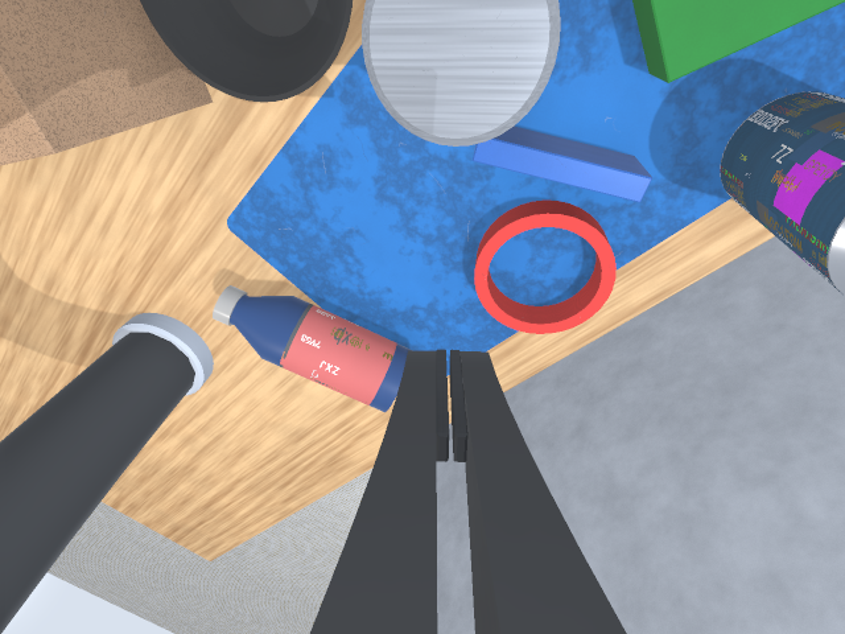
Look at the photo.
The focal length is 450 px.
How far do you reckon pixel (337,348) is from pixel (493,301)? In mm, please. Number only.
123
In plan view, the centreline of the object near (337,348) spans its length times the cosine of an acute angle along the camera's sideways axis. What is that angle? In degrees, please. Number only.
25
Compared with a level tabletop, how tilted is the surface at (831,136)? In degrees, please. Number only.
90
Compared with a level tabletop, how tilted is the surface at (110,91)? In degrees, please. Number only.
90
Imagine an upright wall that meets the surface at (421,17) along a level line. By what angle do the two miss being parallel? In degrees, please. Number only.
90
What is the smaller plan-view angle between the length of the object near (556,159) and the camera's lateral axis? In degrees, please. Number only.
11
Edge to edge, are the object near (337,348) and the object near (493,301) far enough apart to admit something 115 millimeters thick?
no
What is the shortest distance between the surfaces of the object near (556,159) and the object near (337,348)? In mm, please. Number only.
164
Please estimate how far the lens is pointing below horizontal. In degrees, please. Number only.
54
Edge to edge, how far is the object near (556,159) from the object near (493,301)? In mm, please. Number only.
24
